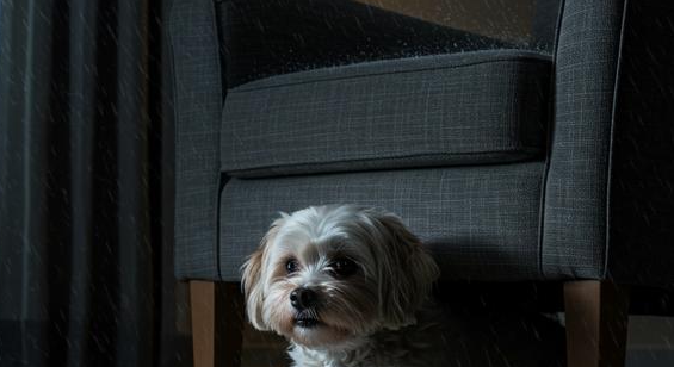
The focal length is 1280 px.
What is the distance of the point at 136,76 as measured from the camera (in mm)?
3219

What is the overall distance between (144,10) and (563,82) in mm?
1780

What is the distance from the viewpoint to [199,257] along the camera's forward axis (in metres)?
2.11

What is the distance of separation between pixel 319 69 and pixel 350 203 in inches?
8.6

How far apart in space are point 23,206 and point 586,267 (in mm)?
1930

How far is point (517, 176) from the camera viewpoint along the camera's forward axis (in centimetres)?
171

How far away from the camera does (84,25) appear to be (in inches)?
126

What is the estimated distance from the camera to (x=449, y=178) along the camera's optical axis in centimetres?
179

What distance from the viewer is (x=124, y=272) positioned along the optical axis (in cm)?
320

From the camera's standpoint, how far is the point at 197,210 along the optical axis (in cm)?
212

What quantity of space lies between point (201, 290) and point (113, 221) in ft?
3.65

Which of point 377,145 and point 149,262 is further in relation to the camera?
point 149,262

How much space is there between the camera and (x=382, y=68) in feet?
6.09

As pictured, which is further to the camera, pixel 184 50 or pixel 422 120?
pixel 184 50

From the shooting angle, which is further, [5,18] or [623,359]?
[5,18]

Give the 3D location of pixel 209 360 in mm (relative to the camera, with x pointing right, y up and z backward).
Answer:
(-211, -293, -2113)

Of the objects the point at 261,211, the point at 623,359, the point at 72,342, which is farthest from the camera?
the point at 72,342

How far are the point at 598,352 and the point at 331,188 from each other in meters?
0.50

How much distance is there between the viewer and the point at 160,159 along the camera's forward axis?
129 inches

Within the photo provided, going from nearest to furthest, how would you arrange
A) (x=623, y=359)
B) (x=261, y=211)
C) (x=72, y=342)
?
(x=623, y=359)
(x=261, y=211)
(x=72, y=342)

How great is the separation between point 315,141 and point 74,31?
4.83 ft

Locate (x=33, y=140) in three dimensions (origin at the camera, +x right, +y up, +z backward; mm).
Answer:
(-749, 108, -3170)

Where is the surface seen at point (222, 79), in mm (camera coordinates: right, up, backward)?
(-186, 169, -2084)
